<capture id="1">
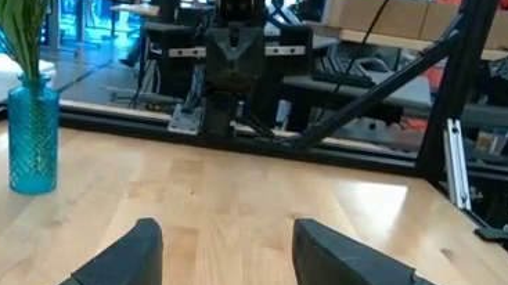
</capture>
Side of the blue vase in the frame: left.
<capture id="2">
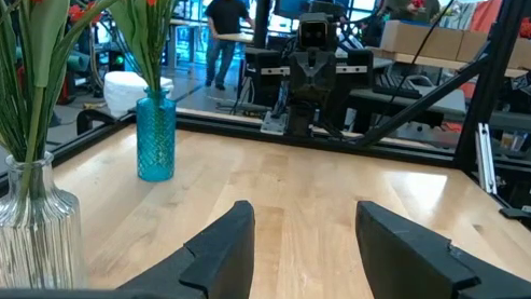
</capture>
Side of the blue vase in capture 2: left.
